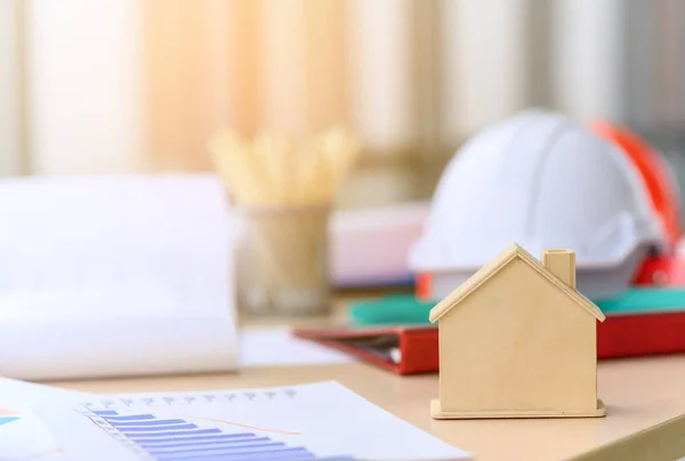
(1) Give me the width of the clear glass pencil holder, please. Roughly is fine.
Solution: roughly 0.1 m
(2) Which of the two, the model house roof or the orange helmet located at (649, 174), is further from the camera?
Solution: the orange helmet
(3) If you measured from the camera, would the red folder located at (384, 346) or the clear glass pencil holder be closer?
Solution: the red folder
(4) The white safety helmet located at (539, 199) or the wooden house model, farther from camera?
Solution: the white safety helmet
